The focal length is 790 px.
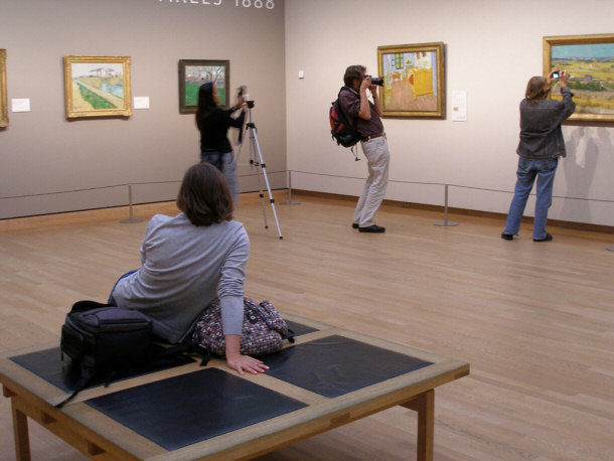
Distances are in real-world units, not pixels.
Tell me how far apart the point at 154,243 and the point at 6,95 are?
8.08 m

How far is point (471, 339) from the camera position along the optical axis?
223 inches

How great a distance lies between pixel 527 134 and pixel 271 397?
22.9 feet

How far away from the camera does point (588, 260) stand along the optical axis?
8422 mm

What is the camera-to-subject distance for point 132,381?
3.39 m

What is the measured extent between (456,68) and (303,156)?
3531mm

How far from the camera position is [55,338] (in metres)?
5.73

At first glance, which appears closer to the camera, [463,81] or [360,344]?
[360,344]

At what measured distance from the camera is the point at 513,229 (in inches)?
376

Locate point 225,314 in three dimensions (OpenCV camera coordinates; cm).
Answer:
(-36, 38, 352)

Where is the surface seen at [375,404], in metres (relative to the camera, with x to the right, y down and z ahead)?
(0.29, 0.72, 3.25)

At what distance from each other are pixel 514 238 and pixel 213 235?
6.81m

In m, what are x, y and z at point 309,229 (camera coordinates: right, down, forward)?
(0.03, -0.01, 10.42)

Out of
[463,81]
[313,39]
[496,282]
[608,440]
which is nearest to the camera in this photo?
[608,440]

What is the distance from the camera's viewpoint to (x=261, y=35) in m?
13.5

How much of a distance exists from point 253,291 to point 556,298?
2.67 m

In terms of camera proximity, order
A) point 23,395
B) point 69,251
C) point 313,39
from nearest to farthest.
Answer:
point 23,395 → point 69,251 → point 313,39

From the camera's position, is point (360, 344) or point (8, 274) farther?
point (8, 274)

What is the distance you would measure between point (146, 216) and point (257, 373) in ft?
28.9

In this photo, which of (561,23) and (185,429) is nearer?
(185,429)

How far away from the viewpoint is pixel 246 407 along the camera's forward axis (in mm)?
3105

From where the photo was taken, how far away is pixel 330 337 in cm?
400

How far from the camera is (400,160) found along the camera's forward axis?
12.3 meters
